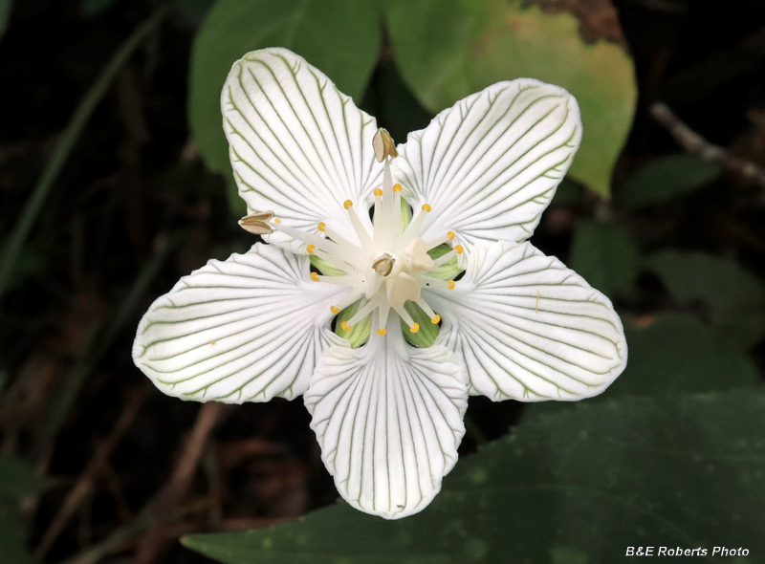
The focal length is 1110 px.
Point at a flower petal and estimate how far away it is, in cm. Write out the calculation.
Pixel: (238, 329)
Opposite edges: (135, 361), (345, 289)
Span in pixels = sqrt((345 - 135)^2 + (361 - 289)^2) = 222 px
Physical span ≈ 1.4 cm
Distance from the camera = focal length * physical span / span in pixels = 1110 * 1.4 / 222 = 7.0 cm
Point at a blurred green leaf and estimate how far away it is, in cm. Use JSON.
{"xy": [666, 180], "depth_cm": 9.3}
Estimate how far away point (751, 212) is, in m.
0.11
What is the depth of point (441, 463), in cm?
6.7
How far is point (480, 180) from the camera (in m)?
0.07
